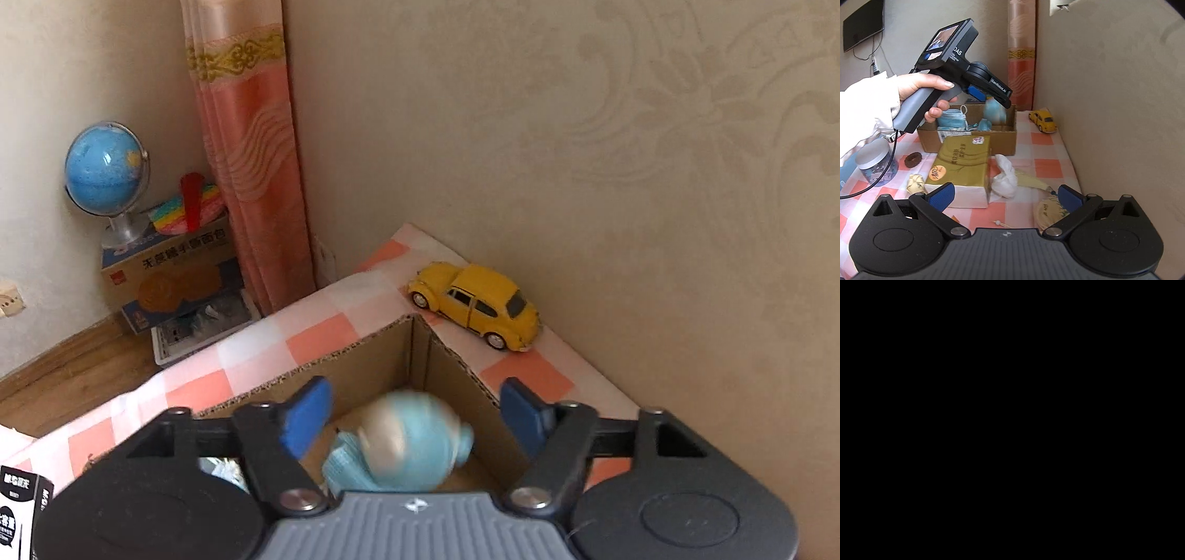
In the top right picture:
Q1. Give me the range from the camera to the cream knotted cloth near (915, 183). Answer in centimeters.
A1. Estimated at 25 centimeters.

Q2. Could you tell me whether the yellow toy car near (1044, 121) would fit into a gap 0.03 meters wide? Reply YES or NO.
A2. NO

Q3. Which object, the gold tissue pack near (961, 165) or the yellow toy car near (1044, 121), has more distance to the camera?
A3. The yellow toy car is farther.

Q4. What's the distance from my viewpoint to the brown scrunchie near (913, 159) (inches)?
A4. Roughly 13 inches.

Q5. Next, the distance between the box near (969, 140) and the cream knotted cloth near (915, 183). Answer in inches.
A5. 5 inches

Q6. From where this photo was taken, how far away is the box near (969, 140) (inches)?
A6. The box near (969, 140) sits about 12 inches away.

